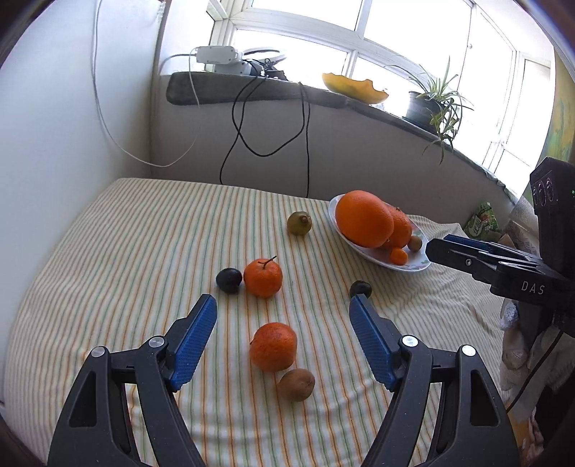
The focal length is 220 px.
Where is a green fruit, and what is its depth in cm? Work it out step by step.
Position in the image: (300, 221)
Opposite edges: (287, 223), (311, 223)
Apparent span = 311 − 287 = 24 px
Real span ≈ 3.1 cm
Depth = focal length × real span ÷ apparent span = 220 × 3.1 ÷ 24 = 28.4 cm
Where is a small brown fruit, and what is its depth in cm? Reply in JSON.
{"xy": [296, 385], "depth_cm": 12.8}
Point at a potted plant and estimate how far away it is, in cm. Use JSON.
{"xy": [434, 109], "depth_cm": 41.5}
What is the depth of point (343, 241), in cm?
30.8
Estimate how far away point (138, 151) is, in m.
0.398
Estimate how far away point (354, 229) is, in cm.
24.1
